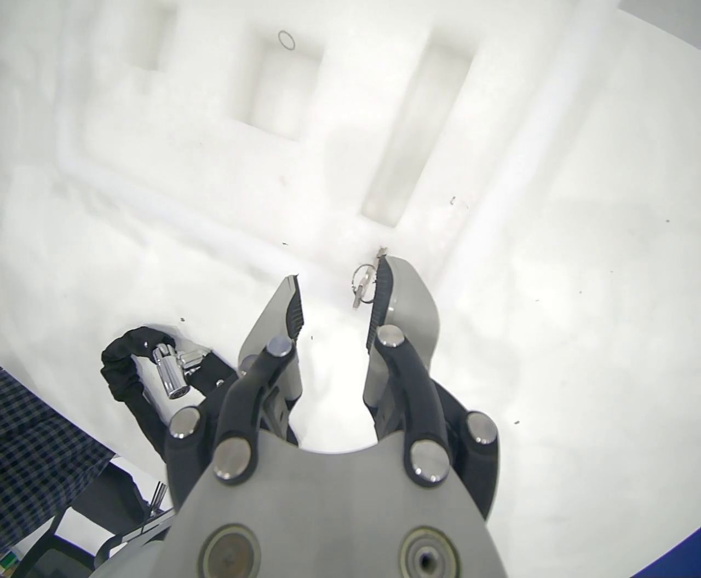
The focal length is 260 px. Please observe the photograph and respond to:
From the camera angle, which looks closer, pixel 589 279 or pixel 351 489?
pixel 351 489

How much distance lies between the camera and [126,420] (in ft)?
1.08

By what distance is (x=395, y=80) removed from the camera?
0.13 metres

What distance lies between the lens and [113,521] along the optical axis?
74.1 cm

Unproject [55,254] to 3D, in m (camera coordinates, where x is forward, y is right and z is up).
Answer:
(0.273, -0.318, 0.025)

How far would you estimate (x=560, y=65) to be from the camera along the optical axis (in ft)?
0.44

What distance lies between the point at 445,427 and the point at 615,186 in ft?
0.61

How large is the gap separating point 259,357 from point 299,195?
0.11 metres

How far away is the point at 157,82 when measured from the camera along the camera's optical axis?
162 millimetres

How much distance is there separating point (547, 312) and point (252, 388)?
197 mm

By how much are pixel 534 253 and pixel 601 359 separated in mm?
96

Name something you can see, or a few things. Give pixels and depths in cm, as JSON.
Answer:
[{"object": "small silver ringed key", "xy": [365, 279], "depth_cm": 16.3}]

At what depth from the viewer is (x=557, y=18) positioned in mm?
125

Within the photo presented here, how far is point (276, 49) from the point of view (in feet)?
0.47

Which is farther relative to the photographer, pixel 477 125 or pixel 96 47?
pixel 96 47

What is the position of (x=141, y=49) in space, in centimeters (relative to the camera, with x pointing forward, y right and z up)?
(15.8, -13.1, 15.0)

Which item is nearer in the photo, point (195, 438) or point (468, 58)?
point (195, 438)

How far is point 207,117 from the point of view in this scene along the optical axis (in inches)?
6.39
